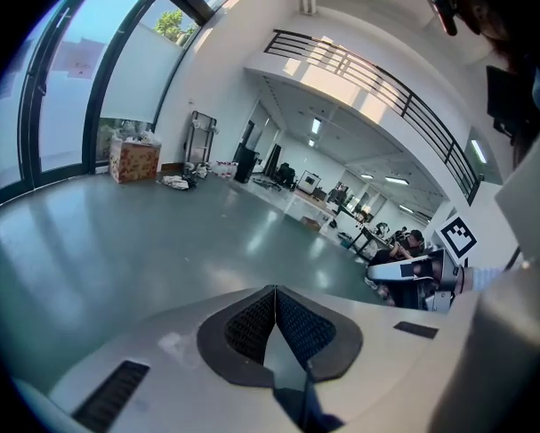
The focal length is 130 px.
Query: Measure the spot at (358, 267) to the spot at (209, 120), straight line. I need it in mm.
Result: 3837 mm
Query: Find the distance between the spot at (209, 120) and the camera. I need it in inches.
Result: 83.4 in
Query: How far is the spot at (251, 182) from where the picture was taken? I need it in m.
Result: 4.746 m
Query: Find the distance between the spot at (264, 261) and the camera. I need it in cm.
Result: 126.8 cm
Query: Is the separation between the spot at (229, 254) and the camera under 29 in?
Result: no
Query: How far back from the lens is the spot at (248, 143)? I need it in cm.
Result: 461.6 cm
